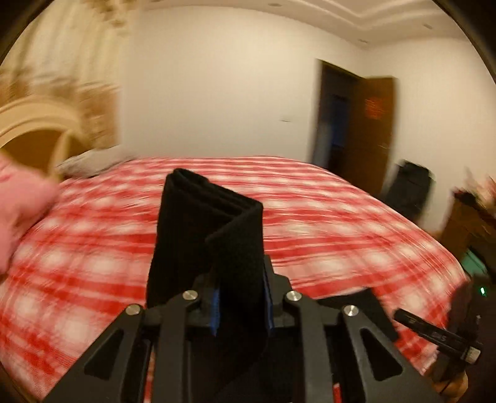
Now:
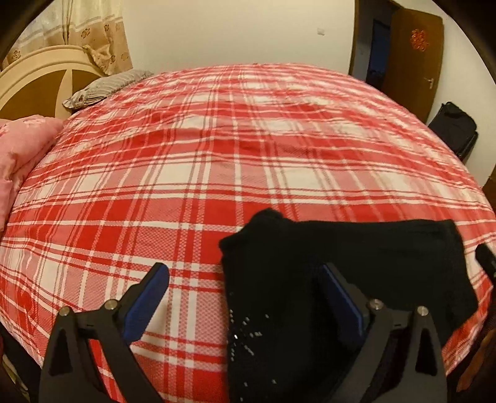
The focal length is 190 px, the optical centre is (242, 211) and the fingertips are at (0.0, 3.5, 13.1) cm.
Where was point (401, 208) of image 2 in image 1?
[332, 284]
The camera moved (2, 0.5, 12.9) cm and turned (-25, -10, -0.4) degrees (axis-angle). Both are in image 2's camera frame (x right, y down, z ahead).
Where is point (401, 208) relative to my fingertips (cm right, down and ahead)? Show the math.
Match in image 1: (332, 284)
Lens distortion: too large to triangulate
Estimated depth ≈ 17.8 cm
Right of the camera ≈ 20.2 cm
Down from the camera ≈ -0.4 cm
From the fingertips = (right, down, depth) − fingertips = (20.2, -0.4, 17.8) − (0.0, 3.5, 13.1) = (20.2, -3.9, 4.7) cm
Between the fingers? no
